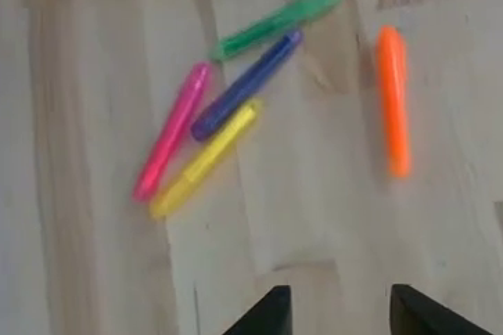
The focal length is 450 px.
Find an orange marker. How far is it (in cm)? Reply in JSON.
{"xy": [390, 43], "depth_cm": 25.8}
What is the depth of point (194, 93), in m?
0.266
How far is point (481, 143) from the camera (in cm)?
24.6
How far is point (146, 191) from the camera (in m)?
0.259
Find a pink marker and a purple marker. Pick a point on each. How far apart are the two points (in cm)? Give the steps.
Pink marker: at (184, 110), depth ≈ 26.4 cm
Purple marker: at (251, 80), depth ≈ 26.4 cm
Offset across the image ≈ 4.2 cm
Depth offset = 26.4 - 26.4 = 0.0 cm
Straight-line distance = √(offset across the image² + depth offset²) = √(4.2² + 0.0²) = 4.2 cm
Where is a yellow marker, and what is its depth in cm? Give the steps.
Position in the image: (172, 198)
Edge pixels: (153, 216), (261, 103)
Size in the image = √((261 - 153)² + (216 - 103)²) = 156 px
Actual size ≈ 9.0 cm
Depth = focal length × actual size / size in the image = 450 × 9.0 / 156 = 26.0 cm
